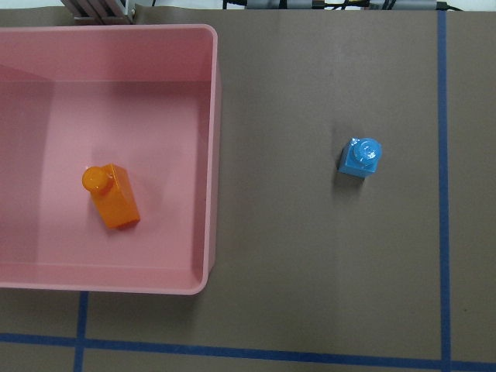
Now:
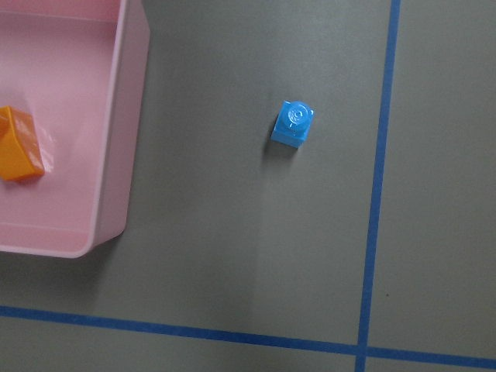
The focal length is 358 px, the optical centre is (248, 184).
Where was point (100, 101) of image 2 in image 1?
[183, 151]
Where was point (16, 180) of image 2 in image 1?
[118, 227]
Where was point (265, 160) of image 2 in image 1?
[335, 190]
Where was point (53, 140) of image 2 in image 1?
[145, 189]
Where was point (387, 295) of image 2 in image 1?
[465, 310]
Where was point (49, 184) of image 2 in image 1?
[146, 228]
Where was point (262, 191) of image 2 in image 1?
[335, 220]
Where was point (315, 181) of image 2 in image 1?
[384, 207]
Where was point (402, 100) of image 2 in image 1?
[458, 125]
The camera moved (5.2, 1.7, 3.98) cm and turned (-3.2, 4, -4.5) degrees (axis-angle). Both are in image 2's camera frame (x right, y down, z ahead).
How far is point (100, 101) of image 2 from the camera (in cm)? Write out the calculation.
Match in image 1: (183, 151)
Lens distortion: small
With the camera's turn undone = (183, 151) rotated by (3.2, -4, 4.5) degrees = (160, 124)
Shift in x = 160 - 100 = 60 px
Pixels from centre = 160 - 248 = -88 px
Depth = (focal length × move right - pixels from centre × move ahead) / shift = (358 × 5.2 - (-88) × 3.98) / 60 = (1861.6 - (-350.24)) / 60 = 2211.84 / 60 = 36.9 cm
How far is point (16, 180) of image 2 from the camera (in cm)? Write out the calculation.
Match in image 1: (118, 227)
Lens distortion: small
With the camera's turn undone = (118, 227) rotated by (3.2, -4, 4.5) degrees = (87, 196)
Shift in x = 87 - 16 = 71 px
Pixels from centre = 87 - 248 = -161 px
Depth = (focal length × move right - pixels from centre × move ahead) / shift = (358 × 5.2 - (-161) × 3.98) / 71 = (1861.6 - (-640.78)) / 71 = 2502.38 / 71 = 35.2 cm
